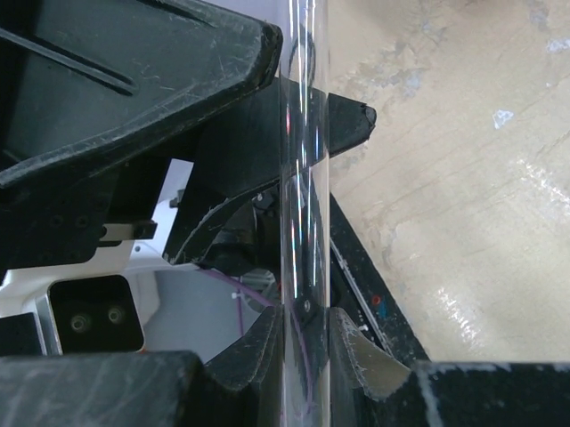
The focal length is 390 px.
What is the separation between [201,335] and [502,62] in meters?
0.510

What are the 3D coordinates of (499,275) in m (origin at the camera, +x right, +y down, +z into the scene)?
(0.174, 0.050, 0.299)

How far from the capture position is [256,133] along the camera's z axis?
0.162 m

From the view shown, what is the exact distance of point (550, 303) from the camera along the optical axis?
268 millimetres

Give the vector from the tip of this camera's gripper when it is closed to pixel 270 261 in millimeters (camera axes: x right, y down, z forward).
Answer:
(-24, 14, 272)

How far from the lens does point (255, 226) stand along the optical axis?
1.272 feet

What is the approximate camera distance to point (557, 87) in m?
0.294

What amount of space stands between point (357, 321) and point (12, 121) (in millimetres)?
343

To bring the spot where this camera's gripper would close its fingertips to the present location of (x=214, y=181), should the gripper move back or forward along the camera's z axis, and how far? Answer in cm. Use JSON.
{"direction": "forward", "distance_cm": 2.9}

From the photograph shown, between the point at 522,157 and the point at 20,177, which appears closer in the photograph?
the point at 20,177

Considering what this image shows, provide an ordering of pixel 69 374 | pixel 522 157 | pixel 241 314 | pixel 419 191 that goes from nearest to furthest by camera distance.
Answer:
pixel 69 374
pixel 522 157
pixel 419 191
pixel 241 314

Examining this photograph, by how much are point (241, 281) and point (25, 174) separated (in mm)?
342

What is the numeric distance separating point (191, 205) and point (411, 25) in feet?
1.180

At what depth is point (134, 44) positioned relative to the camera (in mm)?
95

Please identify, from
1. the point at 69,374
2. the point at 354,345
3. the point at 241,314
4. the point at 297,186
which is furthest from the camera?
the point at 241,314

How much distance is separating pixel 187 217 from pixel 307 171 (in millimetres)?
75

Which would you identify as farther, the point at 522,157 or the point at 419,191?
the point at 419,191

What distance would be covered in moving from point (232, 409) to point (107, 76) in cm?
8.7

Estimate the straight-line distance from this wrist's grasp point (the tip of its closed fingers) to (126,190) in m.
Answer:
0.096

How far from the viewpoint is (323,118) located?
13.8cm

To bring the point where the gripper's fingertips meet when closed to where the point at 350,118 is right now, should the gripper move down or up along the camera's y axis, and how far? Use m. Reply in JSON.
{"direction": "up", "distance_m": 0.072}

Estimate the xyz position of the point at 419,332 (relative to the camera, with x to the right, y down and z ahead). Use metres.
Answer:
(0.122, 0.108, 0.341)

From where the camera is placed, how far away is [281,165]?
0.142 meters

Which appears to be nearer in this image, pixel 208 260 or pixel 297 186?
pixel 297 186

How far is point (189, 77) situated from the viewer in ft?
0.289

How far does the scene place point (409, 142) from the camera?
0.390 m

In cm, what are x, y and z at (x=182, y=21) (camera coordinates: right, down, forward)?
(-2.3, -4.3, 8.8)
